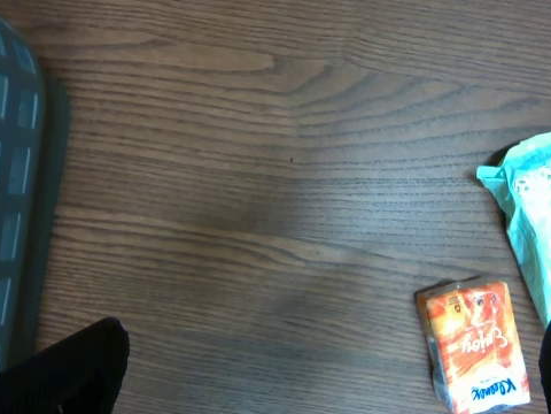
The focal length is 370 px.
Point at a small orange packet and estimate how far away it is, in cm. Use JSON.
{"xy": [465, 308], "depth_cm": 22.4}
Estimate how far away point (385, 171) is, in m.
0.254
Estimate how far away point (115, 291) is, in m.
0.250
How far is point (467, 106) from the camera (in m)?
0.256
